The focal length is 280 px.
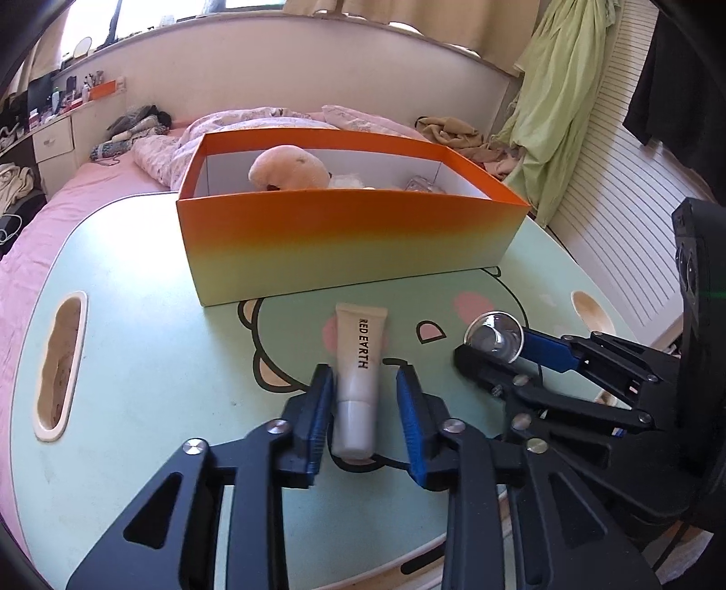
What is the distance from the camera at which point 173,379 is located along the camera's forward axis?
0.365 ft

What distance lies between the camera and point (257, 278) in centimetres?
14.4

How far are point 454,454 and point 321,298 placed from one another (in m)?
0.120

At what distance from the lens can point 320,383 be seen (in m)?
0.105

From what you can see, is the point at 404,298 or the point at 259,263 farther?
the point at 404,298

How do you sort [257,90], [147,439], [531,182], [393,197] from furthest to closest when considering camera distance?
[257,90] → [531,182] → [393,197] → [147,439]

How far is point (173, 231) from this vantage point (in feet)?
0.593

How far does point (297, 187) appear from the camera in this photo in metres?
0.162

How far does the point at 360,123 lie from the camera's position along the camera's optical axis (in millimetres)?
460

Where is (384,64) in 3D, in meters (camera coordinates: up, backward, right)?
(1.026, -0.867, 0.093)

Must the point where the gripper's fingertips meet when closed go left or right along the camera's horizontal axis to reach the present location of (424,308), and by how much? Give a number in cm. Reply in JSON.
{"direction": "right", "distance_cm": 4.1}

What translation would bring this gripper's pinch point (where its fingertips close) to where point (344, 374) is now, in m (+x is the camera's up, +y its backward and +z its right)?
(0.001, 0.001, -0.008)

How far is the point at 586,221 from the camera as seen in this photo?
61.1 centimetres

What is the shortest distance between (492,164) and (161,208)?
37.63 inches

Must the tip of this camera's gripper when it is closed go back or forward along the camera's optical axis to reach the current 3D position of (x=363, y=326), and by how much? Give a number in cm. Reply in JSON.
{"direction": "forward", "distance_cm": 2.4}

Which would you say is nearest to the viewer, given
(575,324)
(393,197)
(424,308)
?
(393,197)

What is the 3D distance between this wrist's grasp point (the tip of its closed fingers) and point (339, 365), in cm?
1.3

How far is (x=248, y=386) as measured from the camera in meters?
0.120

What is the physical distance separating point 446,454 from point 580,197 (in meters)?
0.937

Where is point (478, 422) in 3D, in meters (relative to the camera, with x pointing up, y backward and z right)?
(-0.064, -0.131, 0.063)

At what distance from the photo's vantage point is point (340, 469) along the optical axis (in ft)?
0.342

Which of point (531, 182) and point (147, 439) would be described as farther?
point (531, 182)

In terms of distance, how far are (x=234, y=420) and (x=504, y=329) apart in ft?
0.499

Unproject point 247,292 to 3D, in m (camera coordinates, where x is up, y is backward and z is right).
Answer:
(0.006, -0.149, -0.065)

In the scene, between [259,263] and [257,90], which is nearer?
[259,263]

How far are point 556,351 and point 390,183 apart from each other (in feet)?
0.722
